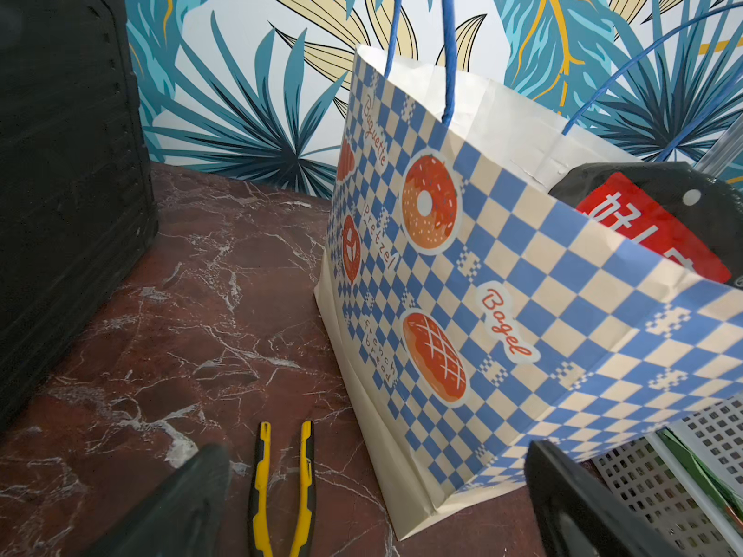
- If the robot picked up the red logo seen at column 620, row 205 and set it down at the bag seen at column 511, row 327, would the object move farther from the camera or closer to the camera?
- closer
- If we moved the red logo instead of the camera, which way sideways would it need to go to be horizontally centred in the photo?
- left
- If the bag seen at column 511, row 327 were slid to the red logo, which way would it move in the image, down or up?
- up
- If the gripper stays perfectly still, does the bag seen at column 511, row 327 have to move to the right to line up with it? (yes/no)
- no
